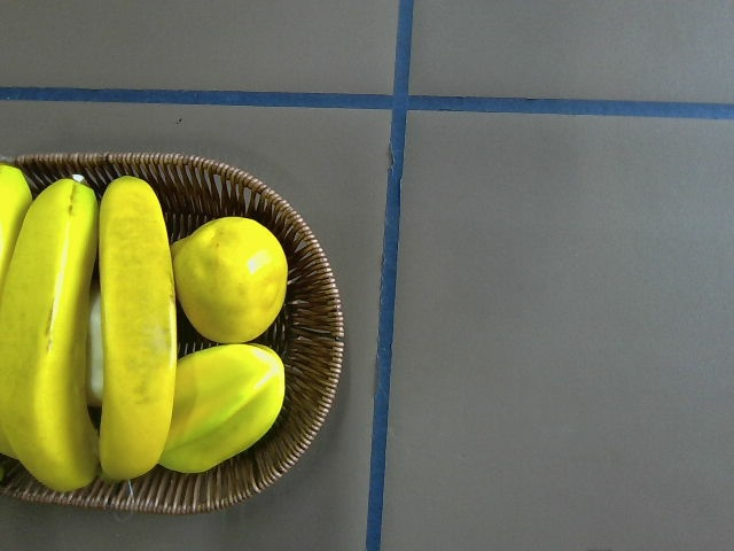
In the wrist camera's frame, what's the left/right, up/down and forward/back translation from the round yellow fruit at pixel x=231, y=266 to the yellow ridged fruit at pixel x=135, y=270? Roughly is fine.
=> 52 mm to the left, 2 mm down, 3 mm back.
Quick one: the round yellow fruit at pixel x=231, y=266 wider than 30 mm?
=> Yes.
